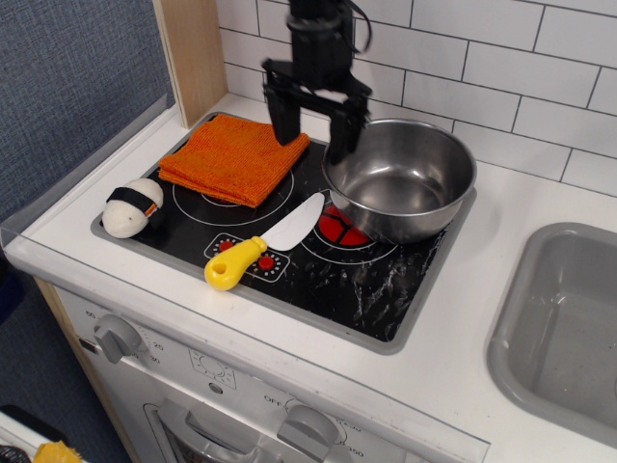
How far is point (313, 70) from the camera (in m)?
0.44
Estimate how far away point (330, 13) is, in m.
0.42
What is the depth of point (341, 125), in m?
0.45
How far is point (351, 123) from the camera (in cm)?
45.3
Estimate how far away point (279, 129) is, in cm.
49.5
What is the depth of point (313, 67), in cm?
43.9
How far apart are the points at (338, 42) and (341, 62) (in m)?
0.02
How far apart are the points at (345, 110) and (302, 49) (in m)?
0.06
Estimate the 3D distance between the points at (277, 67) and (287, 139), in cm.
6.4
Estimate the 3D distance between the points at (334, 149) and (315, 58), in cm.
7.3
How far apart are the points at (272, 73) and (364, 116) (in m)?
0.09
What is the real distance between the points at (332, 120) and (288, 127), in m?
0.06
